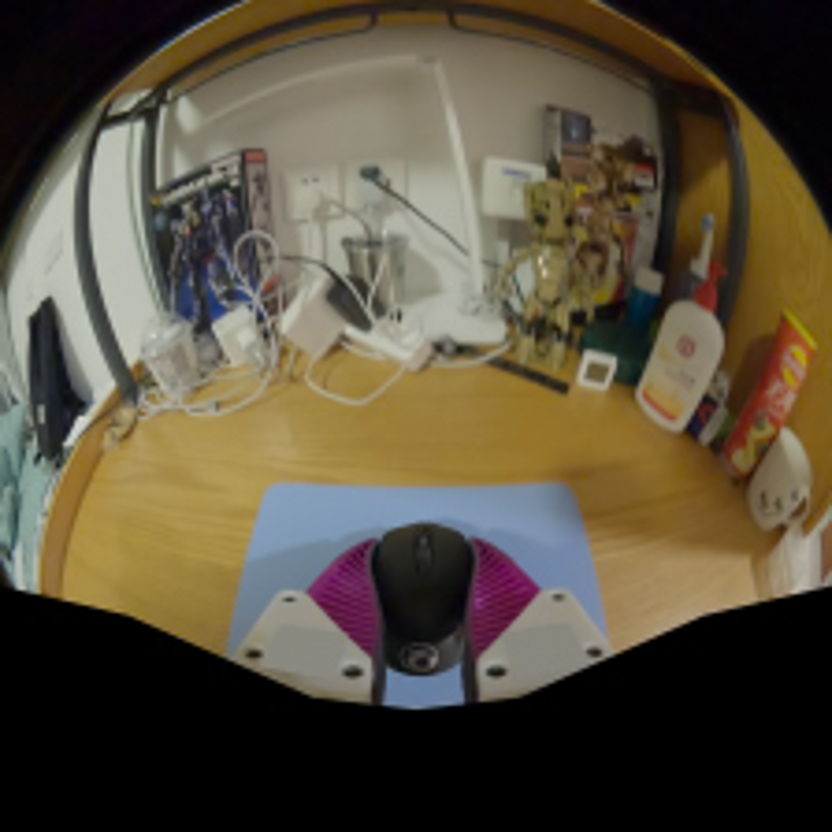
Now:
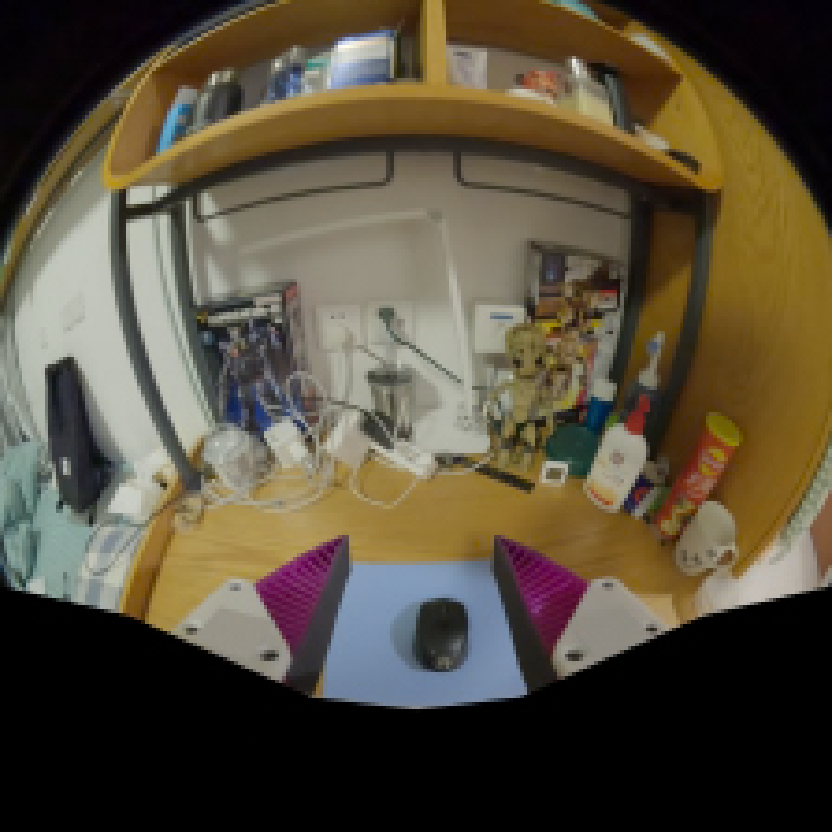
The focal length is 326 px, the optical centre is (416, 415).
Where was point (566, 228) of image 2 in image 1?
[586, 104]
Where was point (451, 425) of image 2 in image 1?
[454, 310]
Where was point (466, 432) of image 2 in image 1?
[474, 317]
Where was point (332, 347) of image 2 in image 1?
[302, 216]
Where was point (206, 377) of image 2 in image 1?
[159, 270]
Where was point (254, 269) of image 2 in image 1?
[219, 145]
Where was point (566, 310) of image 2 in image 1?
[597, 175]
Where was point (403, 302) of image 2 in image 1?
[391, 161]
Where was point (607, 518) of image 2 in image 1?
[668, 440]
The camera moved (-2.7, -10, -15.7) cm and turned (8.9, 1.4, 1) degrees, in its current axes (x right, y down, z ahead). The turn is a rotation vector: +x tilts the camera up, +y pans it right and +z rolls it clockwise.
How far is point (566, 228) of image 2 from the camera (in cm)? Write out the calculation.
In image 1: (586, 104)
Lens distortion: too large to triangulate
Estimated depth ~ 48.4 cm
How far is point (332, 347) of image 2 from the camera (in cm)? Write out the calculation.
In image 1: (302, 216)
Lens distortion: too large to triangulate
Estimated depth ~ 58.8 cm
